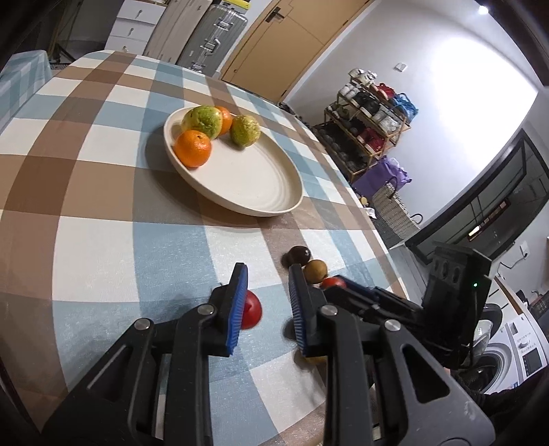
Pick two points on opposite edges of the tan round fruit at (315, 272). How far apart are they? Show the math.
Physical size ≈ 2.9 cm
Endpoints: (312, 259), (318, 283)
Apparent size = √((318 − 312)² + (283 − 259)²) = 25 px
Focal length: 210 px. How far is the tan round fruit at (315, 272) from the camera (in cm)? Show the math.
Depth = focal length × physical size ÷ apparent size = 210 × 2.9 ÷ 25 = 24.4 cm
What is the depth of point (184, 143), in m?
0.219
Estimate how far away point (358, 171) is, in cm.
184.5
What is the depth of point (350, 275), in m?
0.322
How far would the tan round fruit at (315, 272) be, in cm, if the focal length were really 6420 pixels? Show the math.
Depth = focal length × physical size ÷ apparent size = 6420 × 2.9 ÷ 25 = 744.7 cm
